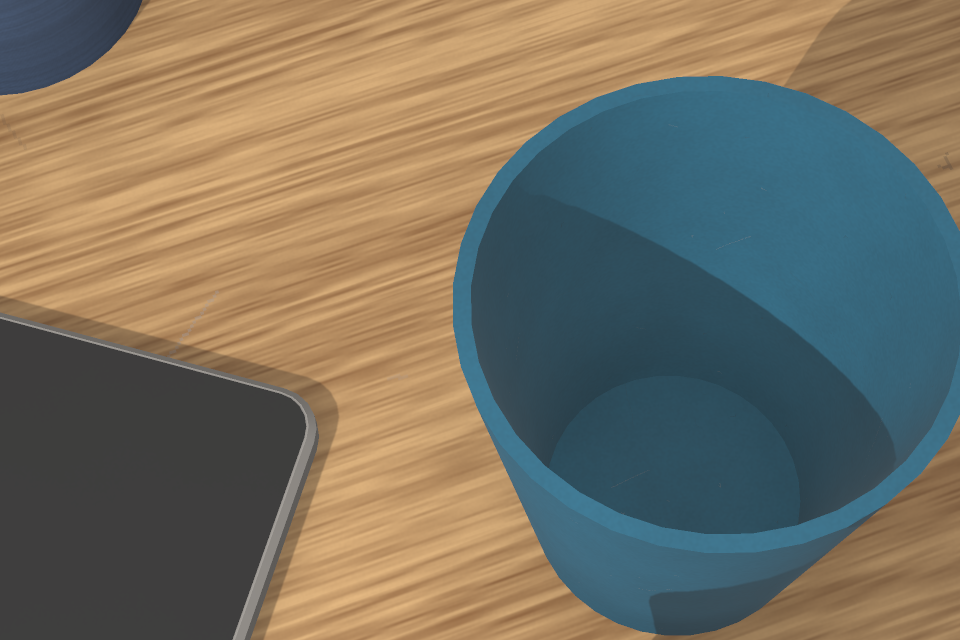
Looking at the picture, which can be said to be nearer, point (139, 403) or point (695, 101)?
point (695, 101)

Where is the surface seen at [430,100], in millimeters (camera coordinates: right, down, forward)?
(-12, -52, 421)

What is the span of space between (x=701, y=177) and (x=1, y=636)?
0.556ft

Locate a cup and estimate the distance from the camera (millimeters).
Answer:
[707, 340], 371 millimeters

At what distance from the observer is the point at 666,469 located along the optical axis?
1.235 ft

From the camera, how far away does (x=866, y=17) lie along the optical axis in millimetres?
427

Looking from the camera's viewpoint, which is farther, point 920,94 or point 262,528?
point 920,94

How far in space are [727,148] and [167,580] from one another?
0.479 ft

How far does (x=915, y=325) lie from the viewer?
306 mm

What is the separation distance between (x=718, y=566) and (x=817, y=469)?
0.282 ft

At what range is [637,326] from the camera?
36.6 centimetres

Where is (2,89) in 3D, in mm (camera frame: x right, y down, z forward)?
(-114, -55, 422)

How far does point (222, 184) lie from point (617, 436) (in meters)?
0.11

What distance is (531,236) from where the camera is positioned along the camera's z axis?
12.39 inches

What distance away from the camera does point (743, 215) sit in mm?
331

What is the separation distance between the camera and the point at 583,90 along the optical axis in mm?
420

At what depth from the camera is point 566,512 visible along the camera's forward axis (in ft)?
0.92

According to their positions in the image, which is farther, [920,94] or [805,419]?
[920,94]
